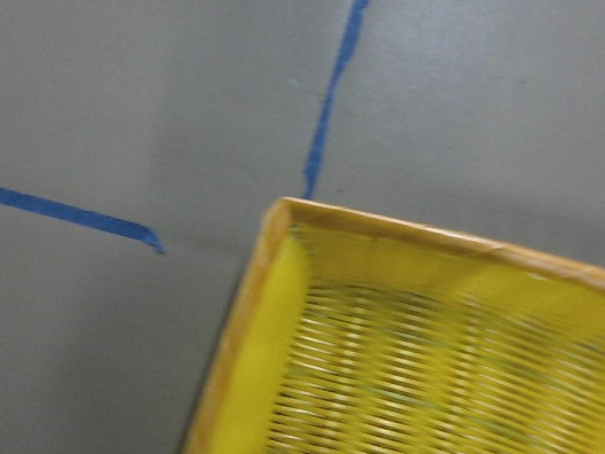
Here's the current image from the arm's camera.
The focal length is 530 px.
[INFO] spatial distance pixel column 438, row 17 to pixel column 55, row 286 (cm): 30
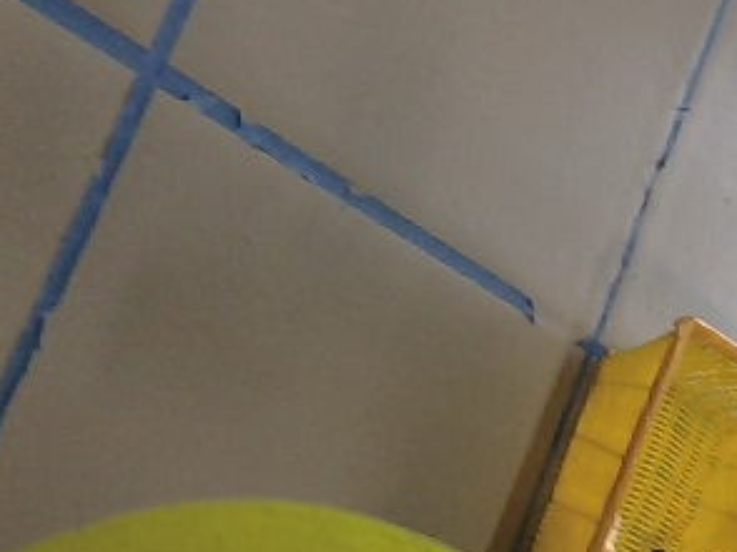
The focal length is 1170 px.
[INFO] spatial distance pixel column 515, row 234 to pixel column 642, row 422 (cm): 15
